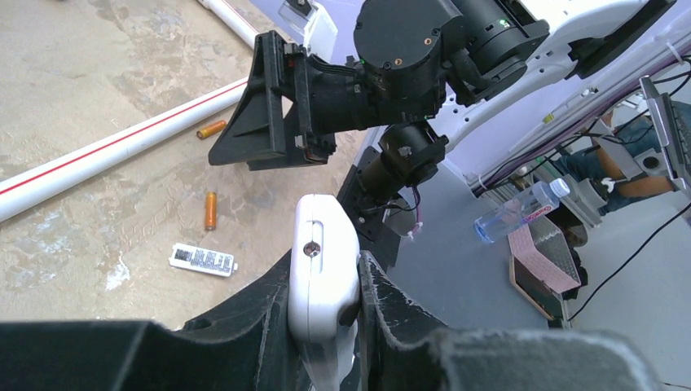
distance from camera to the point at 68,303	25.7 centimeters
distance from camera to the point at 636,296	207.9 centimeters
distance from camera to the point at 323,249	10.5 centimeters
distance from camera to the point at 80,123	33.6 centimeters
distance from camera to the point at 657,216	221.6 centimeters
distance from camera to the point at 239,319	7.6 centimeters
